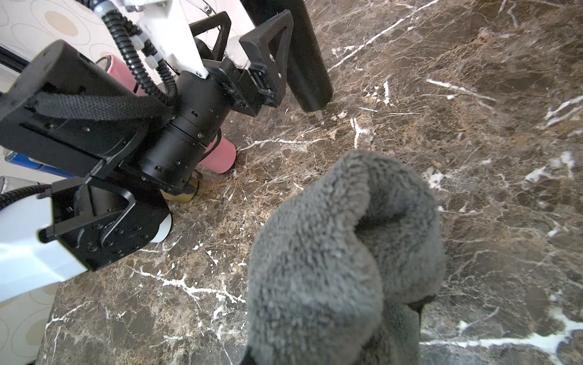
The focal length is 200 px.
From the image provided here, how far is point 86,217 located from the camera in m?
0.173

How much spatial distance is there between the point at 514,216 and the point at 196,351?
1.494 ft

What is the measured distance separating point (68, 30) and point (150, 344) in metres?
0.745

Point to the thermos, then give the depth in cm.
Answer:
(307,63), 28.4 cm

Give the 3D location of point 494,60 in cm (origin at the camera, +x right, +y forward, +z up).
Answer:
(26.7, 26.6, 14.8)

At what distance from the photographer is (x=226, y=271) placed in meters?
0.342

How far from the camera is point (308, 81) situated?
1.010 ft

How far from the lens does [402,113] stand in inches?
11.65

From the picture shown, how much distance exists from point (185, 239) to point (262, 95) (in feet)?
1.059

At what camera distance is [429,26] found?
31.9 centimetres

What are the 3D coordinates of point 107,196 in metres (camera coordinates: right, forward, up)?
(-0.166, 0.185, -0.013)

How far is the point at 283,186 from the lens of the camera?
0.343 m

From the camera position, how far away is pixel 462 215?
0.765 feet

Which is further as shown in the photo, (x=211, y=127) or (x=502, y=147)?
(x=502, y=147)

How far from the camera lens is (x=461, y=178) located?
0.243 metres

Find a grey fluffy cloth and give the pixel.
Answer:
[340,246]

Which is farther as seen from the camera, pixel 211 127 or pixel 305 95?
pixel 305 95

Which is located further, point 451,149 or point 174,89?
point 451,149

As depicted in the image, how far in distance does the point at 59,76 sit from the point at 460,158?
36.9 cm
